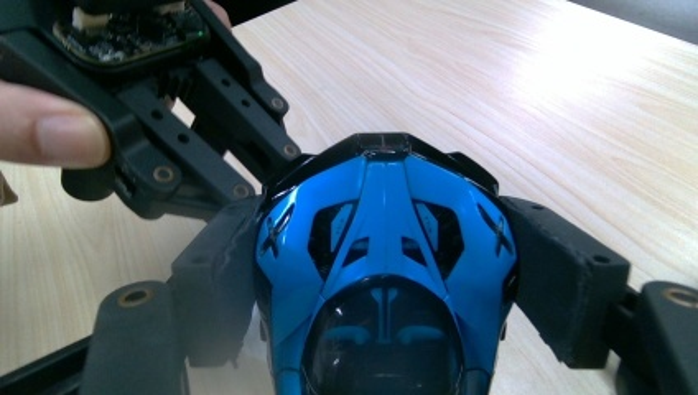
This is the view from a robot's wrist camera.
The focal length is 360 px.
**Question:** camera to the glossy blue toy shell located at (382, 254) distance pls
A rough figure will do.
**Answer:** roughly 73mm

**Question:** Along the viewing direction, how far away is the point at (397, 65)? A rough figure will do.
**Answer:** roughly 367mm

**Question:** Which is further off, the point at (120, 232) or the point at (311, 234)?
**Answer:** the point at (120, 232)

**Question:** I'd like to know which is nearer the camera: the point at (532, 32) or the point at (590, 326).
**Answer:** the point at (590, 326)

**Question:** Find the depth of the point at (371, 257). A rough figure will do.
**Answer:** roughly 73mm

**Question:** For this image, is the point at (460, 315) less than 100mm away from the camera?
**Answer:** yes

